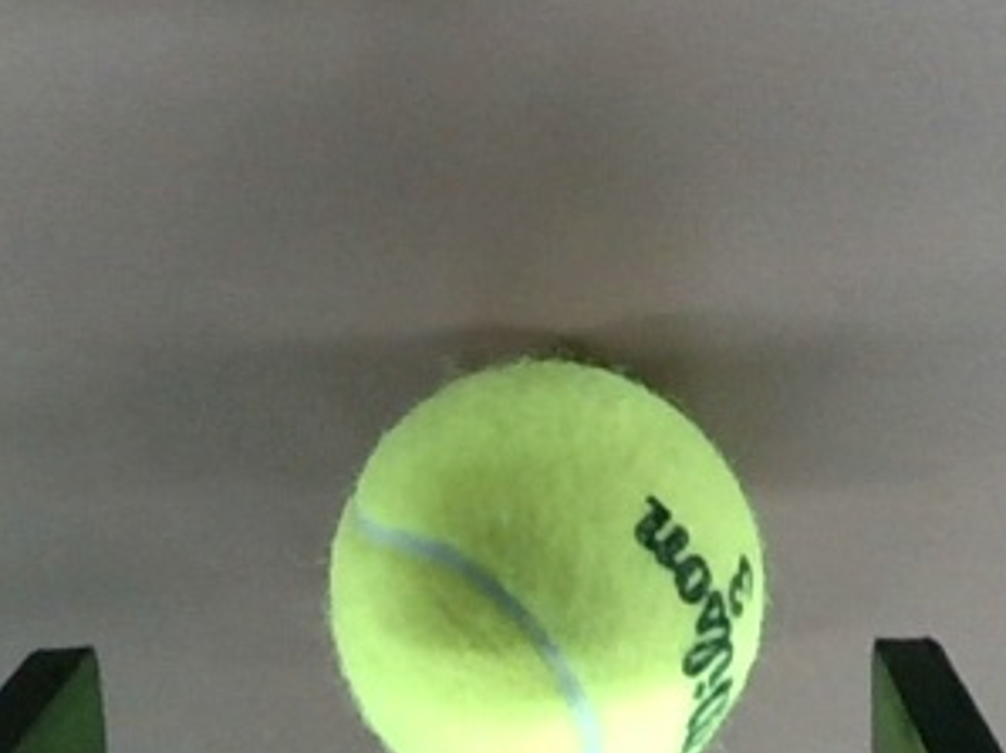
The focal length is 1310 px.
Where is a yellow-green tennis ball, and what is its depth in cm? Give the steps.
Location: (548, 541)
Edge pixels: (355, 496), (739, 687)
Apparent size = √((739 − 355)² + (687 − 496)²) = 429 px
Physical size ≈ 6.3 cm
Distance from the camera = focal length × physical size / apparent size = 1310 × 6.3 / 429 = 19.2 cm
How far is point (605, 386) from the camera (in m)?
0.205
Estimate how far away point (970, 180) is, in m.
0.210
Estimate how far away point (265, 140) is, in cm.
21.3
